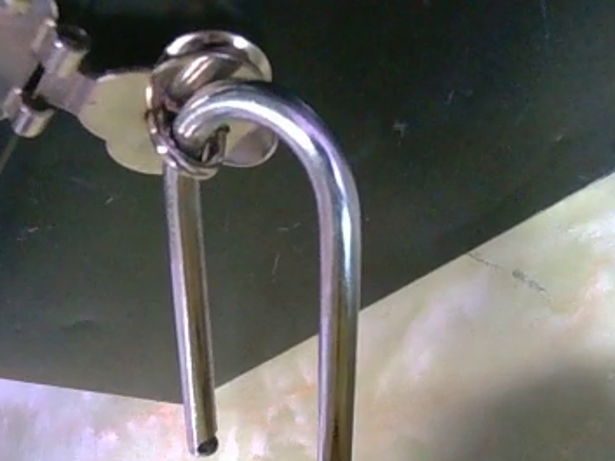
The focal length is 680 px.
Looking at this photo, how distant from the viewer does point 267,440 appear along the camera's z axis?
0.147 meters

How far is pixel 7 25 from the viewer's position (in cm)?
6.9

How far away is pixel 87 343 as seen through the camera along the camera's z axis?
138 millimetres

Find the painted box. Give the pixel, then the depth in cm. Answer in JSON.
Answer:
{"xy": [457, 84], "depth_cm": 8.1}

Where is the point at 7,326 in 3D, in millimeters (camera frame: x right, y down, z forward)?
(-57, 18, 129)

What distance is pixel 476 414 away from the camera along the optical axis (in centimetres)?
10.3

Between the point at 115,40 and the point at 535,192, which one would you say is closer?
the point at 115,40

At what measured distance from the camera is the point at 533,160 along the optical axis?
0.094m

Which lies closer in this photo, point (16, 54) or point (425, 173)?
point (16, 54)

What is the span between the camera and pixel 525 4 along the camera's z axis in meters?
0.072

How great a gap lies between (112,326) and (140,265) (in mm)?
25

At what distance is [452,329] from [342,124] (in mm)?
44

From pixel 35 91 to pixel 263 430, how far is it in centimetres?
9.7

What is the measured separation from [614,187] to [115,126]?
0.220 ft

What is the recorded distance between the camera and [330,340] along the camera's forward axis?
79 mm

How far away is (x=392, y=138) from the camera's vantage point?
89 millimetres

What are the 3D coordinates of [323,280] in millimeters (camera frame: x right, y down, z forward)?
(2, 6, 76)
